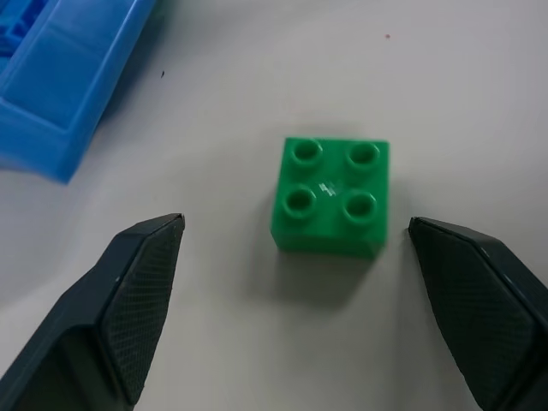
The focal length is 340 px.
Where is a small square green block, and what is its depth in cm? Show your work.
Pixel: (330, 210)
Endpoints: (277, 192), (387, 200)
Apparent span = √((387 − 277)² + (200 − 192)²) = 110 px
Physical span ≈ 3.1 cm
Depth = focal length × physical span / apparent span = 340 × 3.1 / 110 = 9.6 cm
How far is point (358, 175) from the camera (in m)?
0.095
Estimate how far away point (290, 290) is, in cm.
10.5
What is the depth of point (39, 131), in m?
0.117
